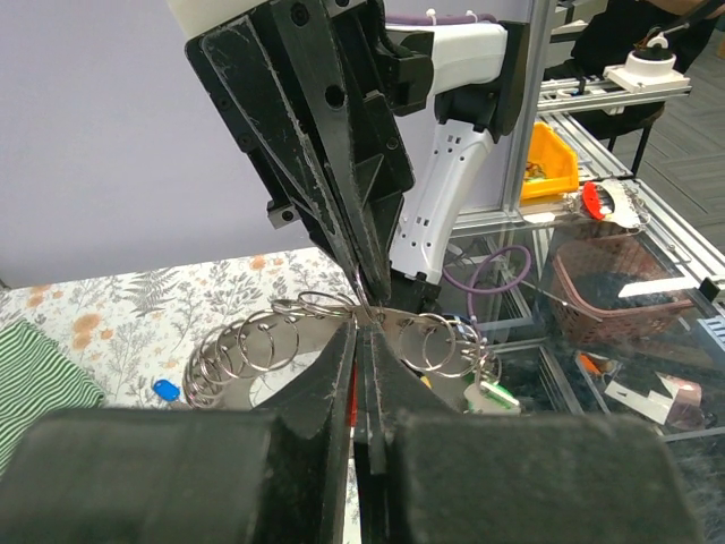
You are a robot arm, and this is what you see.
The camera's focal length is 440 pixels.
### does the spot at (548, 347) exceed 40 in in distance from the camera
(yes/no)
no

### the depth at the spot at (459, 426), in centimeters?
3.3 cm

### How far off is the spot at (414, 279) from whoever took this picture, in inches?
21.0 in

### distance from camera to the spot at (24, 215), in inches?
30.5 in

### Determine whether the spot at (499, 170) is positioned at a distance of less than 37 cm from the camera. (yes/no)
no

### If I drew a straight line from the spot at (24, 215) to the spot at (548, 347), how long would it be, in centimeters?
90.6 cm

